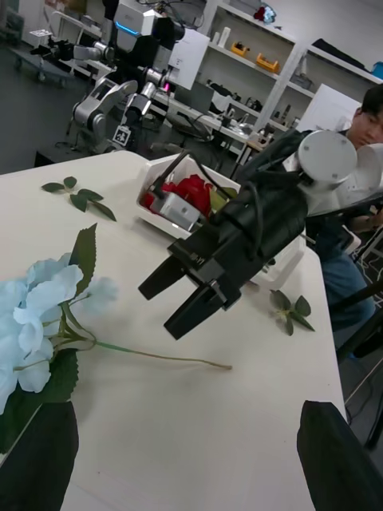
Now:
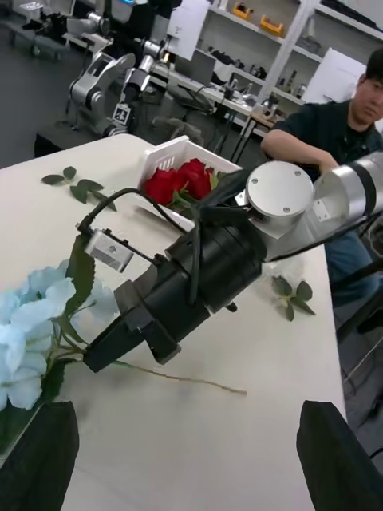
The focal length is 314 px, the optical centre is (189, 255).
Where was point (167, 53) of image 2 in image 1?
[168, 83]
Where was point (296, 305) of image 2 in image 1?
[295, 320]
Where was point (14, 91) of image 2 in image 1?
[18, 112]
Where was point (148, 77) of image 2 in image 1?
[149, 102]
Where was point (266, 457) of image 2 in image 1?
[267, 472]
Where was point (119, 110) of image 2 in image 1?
[119, 132]
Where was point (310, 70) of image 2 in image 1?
[303, 105]
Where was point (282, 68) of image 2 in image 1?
[277, 101]
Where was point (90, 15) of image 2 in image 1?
[96, 44]
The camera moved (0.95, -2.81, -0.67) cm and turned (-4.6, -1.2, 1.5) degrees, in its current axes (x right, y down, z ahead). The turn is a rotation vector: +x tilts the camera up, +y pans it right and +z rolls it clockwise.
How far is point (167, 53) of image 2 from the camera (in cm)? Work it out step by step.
Same point in image 1: (168, 83)
Lens distortion: small
With the camera's turn undone = (168, 83) rotated by (4.6, 1.2, -1.5) degrees = (169, 49)
Disparity in y = 49 − 53 = -4 px, too small to triangulate
Depth by eye ≈ 275.3 cm
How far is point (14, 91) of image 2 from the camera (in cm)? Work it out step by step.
Same point in image 1: (18, 112)
Lens distortion: small
With the camera's turn undone = (18, 112) rotated by (4.6, 1.2, -1.5) degrees = (16, 87)
Disparity in y = 87 − 91 = -4 px, too small to triangulate
Depth by eye ≈ 307.2 cm
